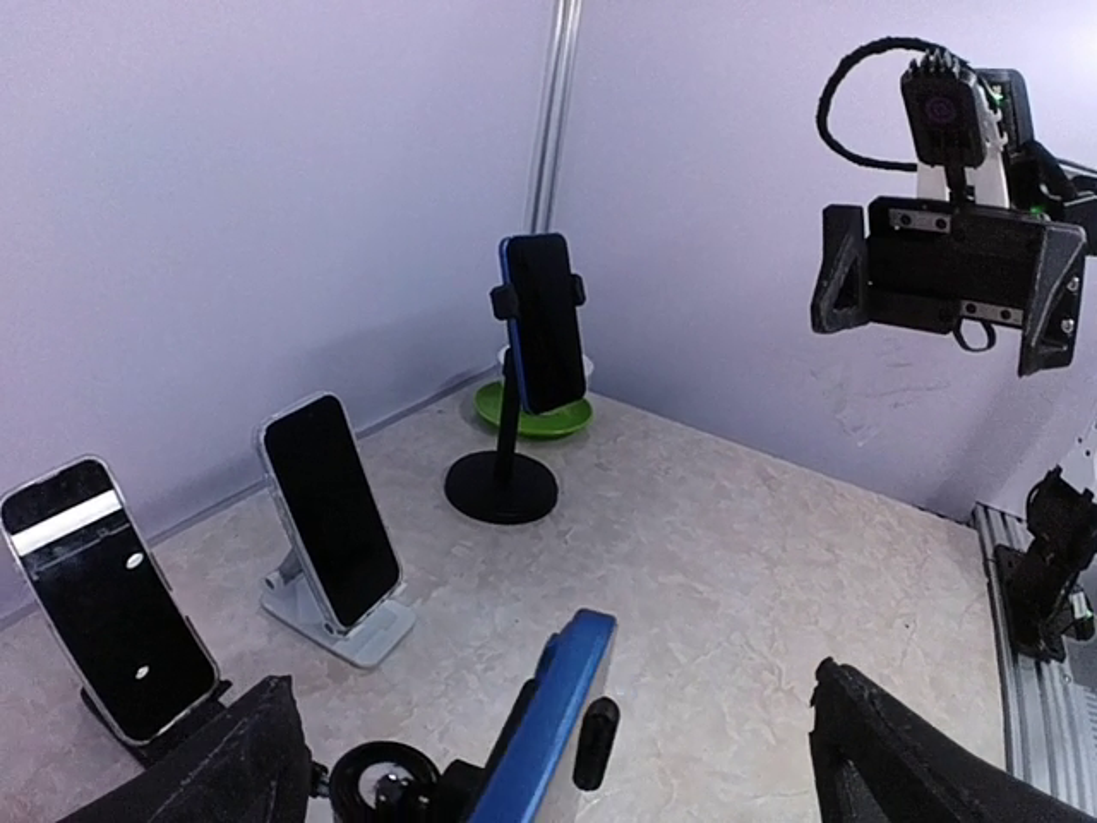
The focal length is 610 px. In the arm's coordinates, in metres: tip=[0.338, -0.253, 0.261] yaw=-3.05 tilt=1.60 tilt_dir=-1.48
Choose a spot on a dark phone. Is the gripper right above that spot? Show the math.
Dark phone: pixel (311, 446)
Going straight down, the gripper lands at: (557, 712)
Gap right in the picture ≈ -0.137 m
Gap up in the picture ≈ 0.254 m
Picture right, in the arm's axes = (cos(yaw), sin(yaw)) = (cos(-3.05), sin(-3.05)) = (-0.996, -0.091)
Picture up, in the arm's axes = (-sin(yaw), cos(yaw)) = (0.091, -0.996)
Move = gap right × picture right + gap up × picture up = -0.137 × (-0.996, -0.091) + 0.254 × (0.091, -0.996) = (0.160, -0.241) m
Goal = tip + move = (0.338, -0.253) + (0.160, -0.241) = (0.498, -0.494) m
Length of the move = √(0.160² + (-0.241)²) = 0.289 m
Lined up (within 0.02 m)? 0.289 ≥ 0.02, so no
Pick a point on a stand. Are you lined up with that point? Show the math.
Stand: pixel (287, 599)
Going straight down, the gripper lands at: (557, 712)
Gap right in the picture ≈ -0.172 m
Gap up in the picture ≈ 0.256 m
Picture right, in the arm's axes = (cos(yaw), sin(yaw)) = (cos(-3.05), sin(-3.05)) = (-0.996, -0.091)
Picture up, in the arm's axes = (-sin(yaw), cos(yaw)) = (0.091, -0.996)
Move = gap right × picture right + gap up × picture up = -0.172 × (-0.996, -0.091) + 0.256 × (0.091, -0.996) = (0.195, -0.239) m
Goal = tip + move = (0.338, -0.253) + (0.195, -0.239) = (0.533, -0.492) m
Length of the move = √(0.195² + (-0.239)²) = 0.308 m
Lined up (within 0.02 m)? 0.308 ≥ 0.02, so no
